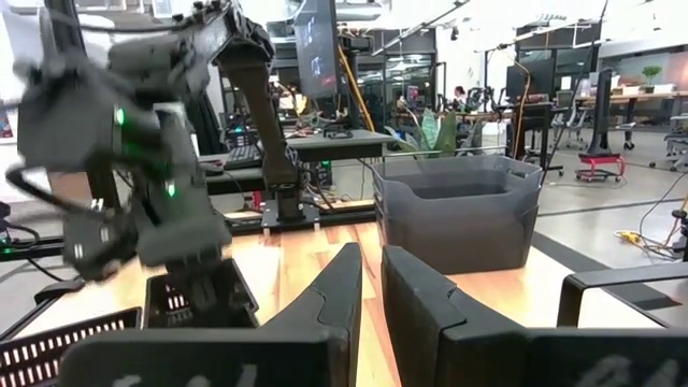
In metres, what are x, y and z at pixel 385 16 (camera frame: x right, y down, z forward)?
(0.602, -2.406, 4.683)

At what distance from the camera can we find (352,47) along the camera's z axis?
1343 mm

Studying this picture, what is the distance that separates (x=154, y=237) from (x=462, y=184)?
43.5 cm

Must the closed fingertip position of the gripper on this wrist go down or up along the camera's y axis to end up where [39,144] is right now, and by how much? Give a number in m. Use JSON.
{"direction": "up", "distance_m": 0.050}

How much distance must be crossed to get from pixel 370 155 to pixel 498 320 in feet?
3.564

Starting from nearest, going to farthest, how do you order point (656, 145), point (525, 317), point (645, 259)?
point (525, 317) < point (645, 259) < point (656, 145)

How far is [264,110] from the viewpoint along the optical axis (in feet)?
1.995

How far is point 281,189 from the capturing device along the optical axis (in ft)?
2.445

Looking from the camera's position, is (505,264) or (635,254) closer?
(505,264)

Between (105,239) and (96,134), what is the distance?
88 millimetres

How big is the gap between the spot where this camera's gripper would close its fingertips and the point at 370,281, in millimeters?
431

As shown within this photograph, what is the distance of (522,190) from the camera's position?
1.417 feet

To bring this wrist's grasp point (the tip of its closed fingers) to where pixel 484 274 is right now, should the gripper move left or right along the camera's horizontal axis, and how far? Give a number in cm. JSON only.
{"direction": "right", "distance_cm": 18.6}

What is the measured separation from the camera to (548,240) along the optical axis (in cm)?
251.6

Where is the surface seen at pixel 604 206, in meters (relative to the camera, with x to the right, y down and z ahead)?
(2.390, 0.105, 3.132)

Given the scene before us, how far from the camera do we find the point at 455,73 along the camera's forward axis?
16.092 ft

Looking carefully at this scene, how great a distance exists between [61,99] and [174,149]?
8.5 cm

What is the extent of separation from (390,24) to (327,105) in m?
3.965

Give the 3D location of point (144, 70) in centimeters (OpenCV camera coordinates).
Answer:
(-16.1, -10.3, 28.5)

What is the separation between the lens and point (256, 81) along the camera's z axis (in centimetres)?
56.4

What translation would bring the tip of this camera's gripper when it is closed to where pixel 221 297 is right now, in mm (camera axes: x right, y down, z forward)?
(-113, 70, 193)

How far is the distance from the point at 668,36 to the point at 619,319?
5890mm

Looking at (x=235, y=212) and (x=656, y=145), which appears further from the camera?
(x=656, y=145)

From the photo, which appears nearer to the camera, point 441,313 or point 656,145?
point 441,313

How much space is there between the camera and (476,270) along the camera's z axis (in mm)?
479

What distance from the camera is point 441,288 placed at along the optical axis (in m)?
0.074

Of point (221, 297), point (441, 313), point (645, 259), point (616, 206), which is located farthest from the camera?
point (616, 206)
